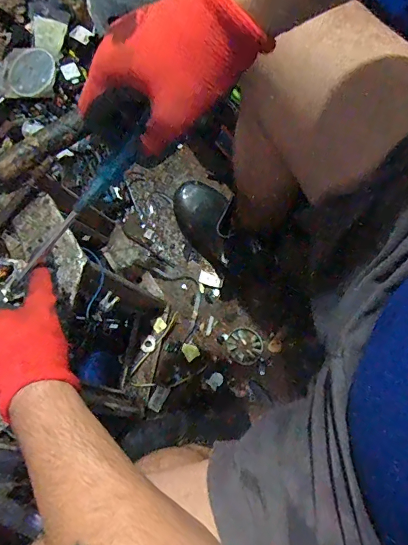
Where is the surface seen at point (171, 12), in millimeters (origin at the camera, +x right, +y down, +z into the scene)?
(-19, -155, 238)

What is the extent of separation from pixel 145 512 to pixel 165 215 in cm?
67.2

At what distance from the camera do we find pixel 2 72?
900mm

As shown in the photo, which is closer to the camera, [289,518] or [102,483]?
[102,483]

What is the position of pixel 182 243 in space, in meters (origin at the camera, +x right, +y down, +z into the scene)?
(-0.044, -0.060, 0.834)

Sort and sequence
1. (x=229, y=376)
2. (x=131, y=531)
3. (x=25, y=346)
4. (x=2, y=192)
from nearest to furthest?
(x=131, y=531), (x=25, y=346), (x=2, y=192), (x=229, y=376)

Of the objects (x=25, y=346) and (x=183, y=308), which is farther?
(x=183, y=308)

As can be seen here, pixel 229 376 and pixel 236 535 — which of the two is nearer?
pixel 236 535

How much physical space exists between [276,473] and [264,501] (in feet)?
0.087

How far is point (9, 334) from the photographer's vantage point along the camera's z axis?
0.331 m

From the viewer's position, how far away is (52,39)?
34.60 inches

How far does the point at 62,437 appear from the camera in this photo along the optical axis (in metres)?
0.277

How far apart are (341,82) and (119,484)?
0.371 m

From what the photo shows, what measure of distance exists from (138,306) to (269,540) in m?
0.517

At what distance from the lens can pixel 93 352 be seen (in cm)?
71.0

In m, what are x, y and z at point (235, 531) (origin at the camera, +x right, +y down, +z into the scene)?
(0.023, 0.191, 0.295)

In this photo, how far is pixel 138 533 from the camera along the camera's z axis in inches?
8.79

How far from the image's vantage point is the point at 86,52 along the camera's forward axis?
2.885 feet

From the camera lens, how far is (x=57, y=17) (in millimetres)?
875

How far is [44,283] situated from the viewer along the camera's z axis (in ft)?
1.178

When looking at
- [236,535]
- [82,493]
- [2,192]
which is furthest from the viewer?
[2,192]

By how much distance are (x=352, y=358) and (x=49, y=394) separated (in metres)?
0.251

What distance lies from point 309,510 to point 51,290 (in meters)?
0.280
